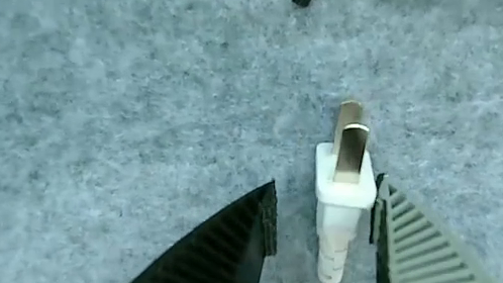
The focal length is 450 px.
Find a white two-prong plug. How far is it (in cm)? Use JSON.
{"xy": [345, 185], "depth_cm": 11.6}
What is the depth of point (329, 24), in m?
0.111
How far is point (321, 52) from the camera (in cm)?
11.4
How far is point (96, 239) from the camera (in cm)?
14.0
